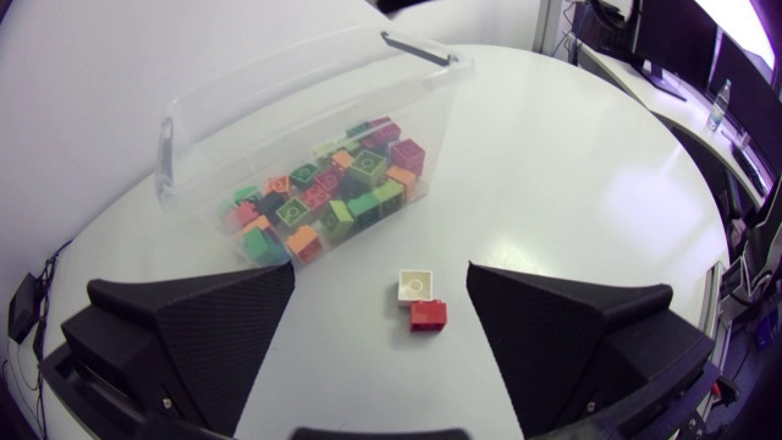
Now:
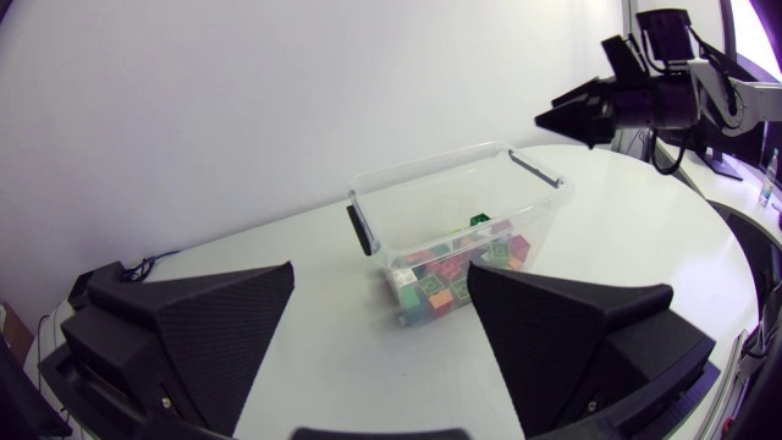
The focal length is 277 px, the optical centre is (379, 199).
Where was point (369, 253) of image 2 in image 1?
[165, 196]
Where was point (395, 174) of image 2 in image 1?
[225, 84]
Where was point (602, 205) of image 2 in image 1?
[524, 105]
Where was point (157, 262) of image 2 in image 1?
[57, 259]
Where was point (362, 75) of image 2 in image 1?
out of view
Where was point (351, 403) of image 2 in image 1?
hidden
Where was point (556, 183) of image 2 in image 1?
[447, 62]
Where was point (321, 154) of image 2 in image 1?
[177, 89]
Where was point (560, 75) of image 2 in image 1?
out of view
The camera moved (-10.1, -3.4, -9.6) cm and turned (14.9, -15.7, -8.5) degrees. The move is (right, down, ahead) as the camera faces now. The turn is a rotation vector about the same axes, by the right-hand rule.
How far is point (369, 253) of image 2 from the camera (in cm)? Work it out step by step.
In image 1: (165, 196)
Lens distortion: too large to triangulate
Depth by eye ~ 29.3 cm
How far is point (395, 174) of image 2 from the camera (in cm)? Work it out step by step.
In image 1: (225, 84)
Lens distortion: too large to triangulate
Depth by eye ~ 41.5 cm
